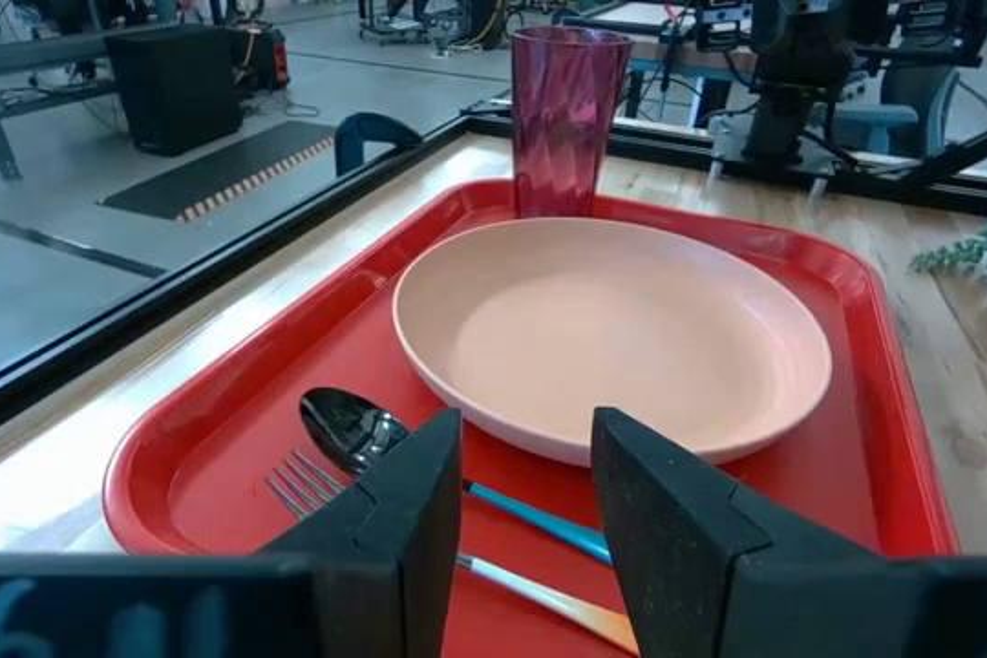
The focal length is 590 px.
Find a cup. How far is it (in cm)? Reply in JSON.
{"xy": [569, 57], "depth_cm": 40.3}
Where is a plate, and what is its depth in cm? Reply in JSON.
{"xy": [569, 317], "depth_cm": 39.6}
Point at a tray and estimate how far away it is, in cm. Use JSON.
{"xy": [191, 503], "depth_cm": 26.6}
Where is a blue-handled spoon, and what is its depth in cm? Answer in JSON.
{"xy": [353, 430], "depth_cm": 27.8}
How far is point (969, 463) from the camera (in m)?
0.308
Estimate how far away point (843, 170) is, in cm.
62.6
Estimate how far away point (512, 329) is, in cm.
38.0
